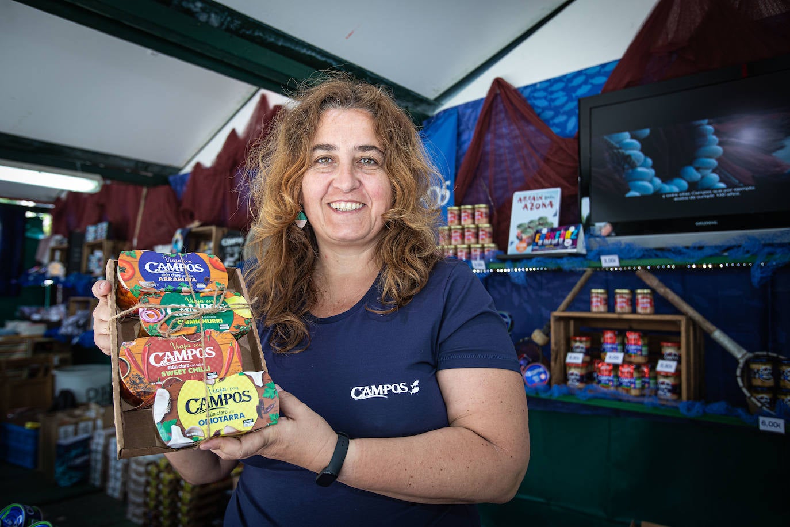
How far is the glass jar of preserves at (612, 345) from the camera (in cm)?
274.4
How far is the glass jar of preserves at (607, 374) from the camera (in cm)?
268.9
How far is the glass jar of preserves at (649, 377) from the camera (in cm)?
259.6
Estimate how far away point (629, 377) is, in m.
2.605
